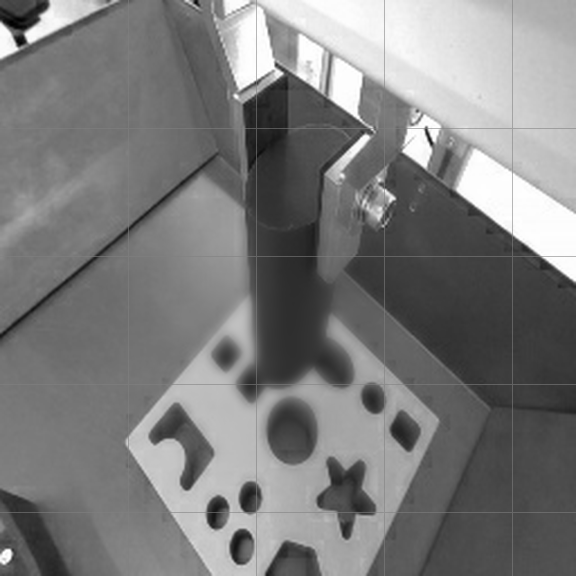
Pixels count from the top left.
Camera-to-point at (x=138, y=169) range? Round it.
53 centimeters
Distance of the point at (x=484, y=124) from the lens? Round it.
7 centimeters
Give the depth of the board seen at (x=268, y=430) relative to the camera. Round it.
39 centimeters
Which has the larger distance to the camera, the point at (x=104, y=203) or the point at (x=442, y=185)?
The point at (x=104, y=203)
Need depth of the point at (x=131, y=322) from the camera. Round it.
46 centimeters
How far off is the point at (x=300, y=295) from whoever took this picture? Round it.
15 centimeters
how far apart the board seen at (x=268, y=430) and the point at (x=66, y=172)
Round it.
38 centimeters
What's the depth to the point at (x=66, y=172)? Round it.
47 centimeters
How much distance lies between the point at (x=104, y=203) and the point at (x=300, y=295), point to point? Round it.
45 centimeters
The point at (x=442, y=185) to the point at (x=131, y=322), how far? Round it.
40 centimeters
